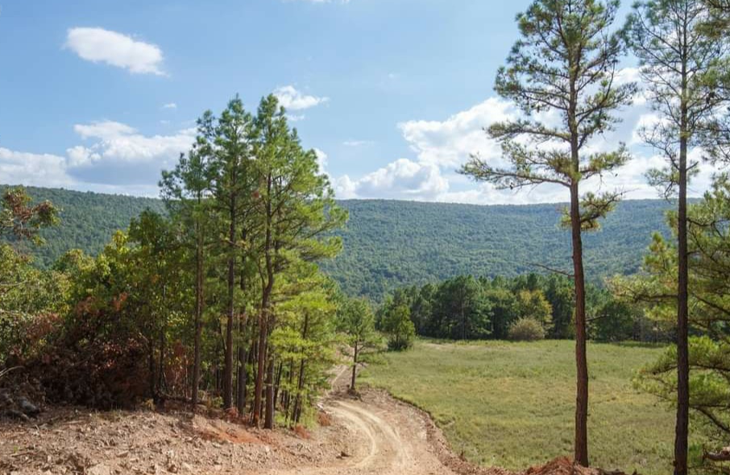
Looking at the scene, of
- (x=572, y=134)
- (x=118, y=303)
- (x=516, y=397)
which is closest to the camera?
(x=572, y=134)

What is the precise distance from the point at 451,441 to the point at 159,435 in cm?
1773

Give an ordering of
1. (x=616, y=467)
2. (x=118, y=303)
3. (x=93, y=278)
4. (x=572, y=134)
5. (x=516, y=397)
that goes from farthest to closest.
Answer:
(x=516, y=397) → (x=616, y=467) → (x=93, y=278) → (x=118, y=303) → (x=572, y=134)

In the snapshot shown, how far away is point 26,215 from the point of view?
13.6 metres

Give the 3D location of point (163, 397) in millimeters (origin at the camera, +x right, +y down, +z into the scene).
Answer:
(-6326, 5036, 15547)

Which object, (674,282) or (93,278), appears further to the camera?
(93,278)

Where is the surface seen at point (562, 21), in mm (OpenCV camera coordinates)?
(4182, -4572, 10395)

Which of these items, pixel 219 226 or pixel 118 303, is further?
pixel 219 226

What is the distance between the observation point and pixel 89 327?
13441 millimetres

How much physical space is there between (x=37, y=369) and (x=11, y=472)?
207 inches

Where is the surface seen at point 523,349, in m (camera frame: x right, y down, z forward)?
(22.46, 15.96, 69.47)

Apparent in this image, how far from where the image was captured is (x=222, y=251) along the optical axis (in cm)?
1566

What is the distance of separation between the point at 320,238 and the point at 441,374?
37121mm

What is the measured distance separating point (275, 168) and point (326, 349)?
9291 millimetres

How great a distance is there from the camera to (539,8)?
10544 mm

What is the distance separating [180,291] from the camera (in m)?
16.0

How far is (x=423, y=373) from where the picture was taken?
51194 mm

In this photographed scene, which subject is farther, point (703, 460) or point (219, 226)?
point (219, 226)

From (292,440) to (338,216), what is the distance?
787cm

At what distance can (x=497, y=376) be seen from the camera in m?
47.8

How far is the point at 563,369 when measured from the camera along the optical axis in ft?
165

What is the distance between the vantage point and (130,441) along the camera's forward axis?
10.1m

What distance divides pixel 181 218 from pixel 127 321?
11.0 feet
